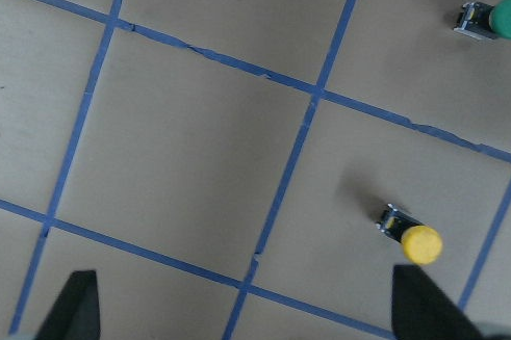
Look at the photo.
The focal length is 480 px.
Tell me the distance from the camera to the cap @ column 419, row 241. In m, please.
0.469 m

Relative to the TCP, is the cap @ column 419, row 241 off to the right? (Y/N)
Y

